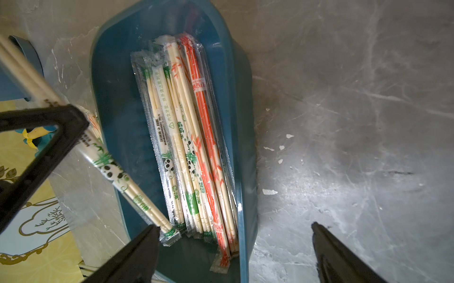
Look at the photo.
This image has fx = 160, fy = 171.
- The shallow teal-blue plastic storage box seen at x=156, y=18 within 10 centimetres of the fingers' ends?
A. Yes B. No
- B
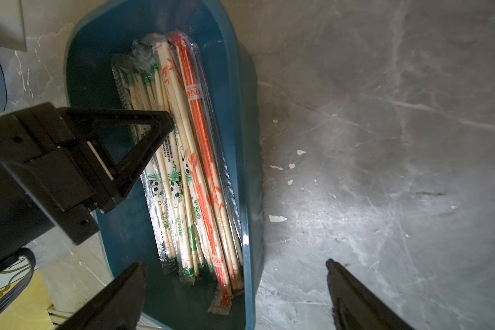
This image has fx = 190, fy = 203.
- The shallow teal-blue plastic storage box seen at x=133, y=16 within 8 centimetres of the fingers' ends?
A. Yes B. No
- B
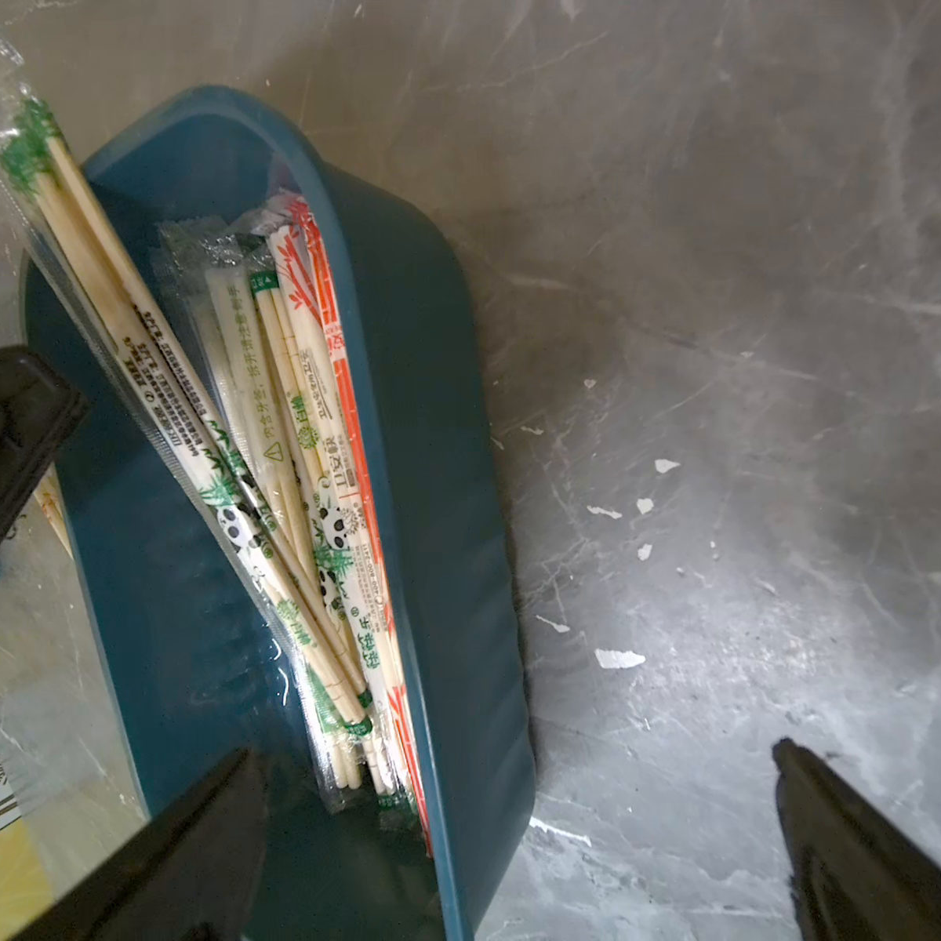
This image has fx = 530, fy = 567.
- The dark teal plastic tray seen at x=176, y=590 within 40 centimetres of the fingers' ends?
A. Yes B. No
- A
